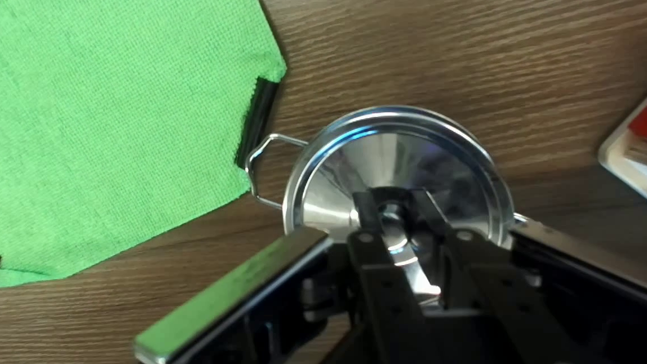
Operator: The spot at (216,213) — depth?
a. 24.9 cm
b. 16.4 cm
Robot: a
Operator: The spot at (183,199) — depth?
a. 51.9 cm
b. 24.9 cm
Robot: b
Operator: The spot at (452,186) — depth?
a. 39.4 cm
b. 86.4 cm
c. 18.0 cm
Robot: c
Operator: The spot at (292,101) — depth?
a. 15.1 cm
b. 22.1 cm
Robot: b
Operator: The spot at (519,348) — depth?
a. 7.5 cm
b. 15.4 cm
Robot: a
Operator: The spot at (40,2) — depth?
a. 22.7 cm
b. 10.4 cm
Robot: a
